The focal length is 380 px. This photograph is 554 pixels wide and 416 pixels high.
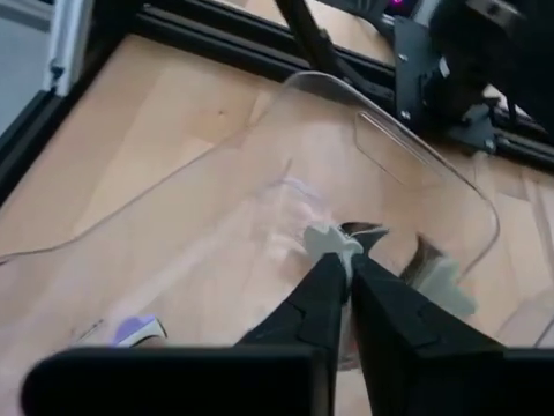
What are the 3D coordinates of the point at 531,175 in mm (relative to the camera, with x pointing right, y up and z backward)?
(313, 41, -431)

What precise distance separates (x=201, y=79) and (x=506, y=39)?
0.904 feet

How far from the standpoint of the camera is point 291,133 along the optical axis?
1.219 ft

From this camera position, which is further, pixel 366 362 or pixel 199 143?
pixel 199 143

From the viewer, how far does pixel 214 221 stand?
302 mm

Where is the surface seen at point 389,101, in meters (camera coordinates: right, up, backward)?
(0.124, 0.118, -0.403)

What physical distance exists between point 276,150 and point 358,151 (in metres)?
0.087

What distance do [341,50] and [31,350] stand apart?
396 millimetres

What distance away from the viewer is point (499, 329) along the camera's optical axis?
308 mm

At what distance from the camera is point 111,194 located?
0.968 ft

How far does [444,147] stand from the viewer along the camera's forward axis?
0.416 metres

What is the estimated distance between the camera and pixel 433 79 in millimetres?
400

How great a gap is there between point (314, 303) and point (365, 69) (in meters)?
0.404

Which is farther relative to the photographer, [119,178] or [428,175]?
[428,175]

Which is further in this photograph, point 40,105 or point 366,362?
point 40,105

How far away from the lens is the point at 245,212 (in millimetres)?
313

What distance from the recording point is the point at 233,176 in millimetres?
329
